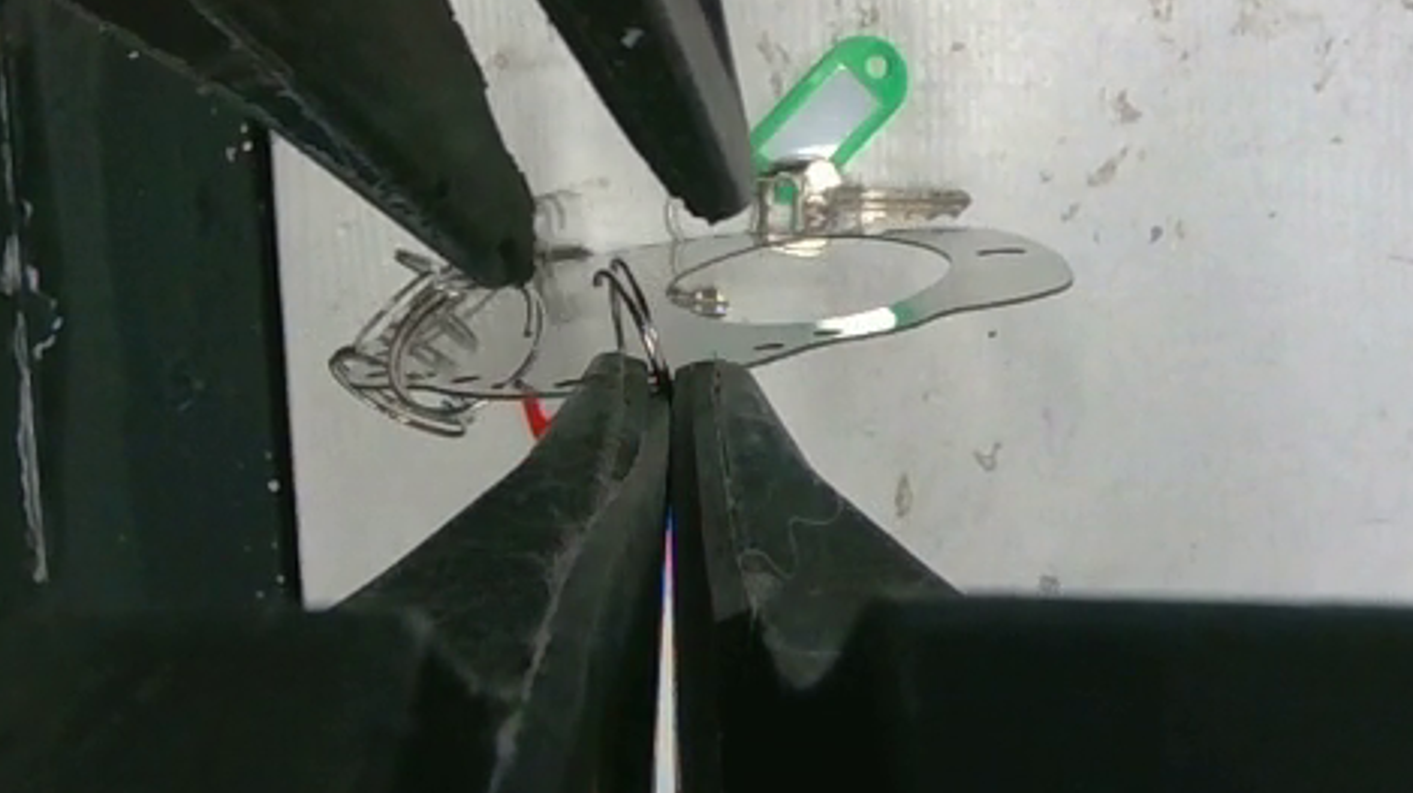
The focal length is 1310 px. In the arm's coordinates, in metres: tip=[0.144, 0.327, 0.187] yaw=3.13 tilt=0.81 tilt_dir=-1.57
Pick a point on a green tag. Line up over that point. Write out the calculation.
Green tag: at (839, 104)
Where the gripper would land: (683, 240)
Gap right in the picture ≈ 0.039 m
Gap up in the picture ≈ 0.034 m
Picture right, in the arm's axes = (cos(yaw), sin(yaw)) = (cos(3.13), sin(3.13)) = (-1.000, 0.012)
Picture up, in the arm's axes = (-sin(yaw), cos(yaw)) = (-0.012, -1.000)
Move = gap right × picture right + gap up × picture up = 0.039 × (-1.000, 0.012) + 0.034 × (-0.012, -1.000) = (-0.039, -0.034) m
Goal = tip + move = (0.144, 0.327) + (-0.039, -0.034) = (0.105, 0.293) m
Length of the move = √((-0.039)² + (-0.034)²) = 0.052 m
Already lined up (within 0.02 m)? 0.052 ≥ 0.02, so no
